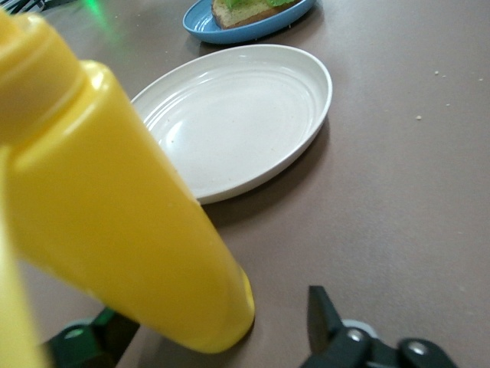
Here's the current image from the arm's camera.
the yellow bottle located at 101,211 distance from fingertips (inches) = 4.4
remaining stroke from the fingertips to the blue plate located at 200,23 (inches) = 11.8
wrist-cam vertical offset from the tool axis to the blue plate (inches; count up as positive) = 10.4
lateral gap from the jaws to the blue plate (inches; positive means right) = -2.2
